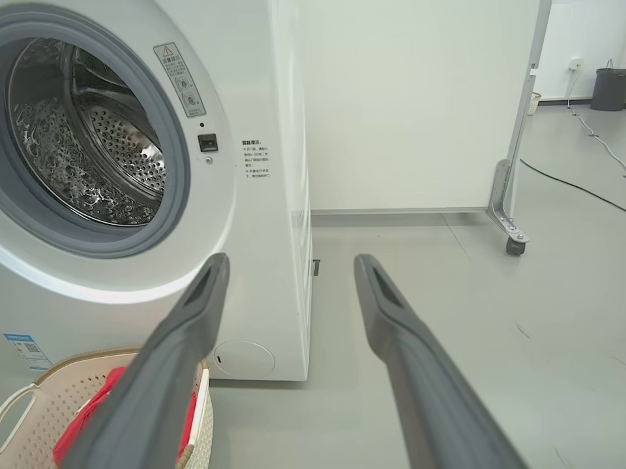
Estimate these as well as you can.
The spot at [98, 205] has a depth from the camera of 68.1 cm.
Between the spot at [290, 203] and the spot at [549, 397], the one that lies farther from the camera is the spot at [549, 397].
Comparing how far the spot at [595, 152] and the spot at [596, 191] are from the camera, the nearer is the spot at [596, 191].
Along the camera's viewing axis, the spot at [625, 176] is 147.3 cm out.
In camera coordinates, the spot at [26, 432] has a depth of 38.8 cm.
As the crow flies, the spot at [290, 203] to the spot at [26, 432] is 50.2 cm.
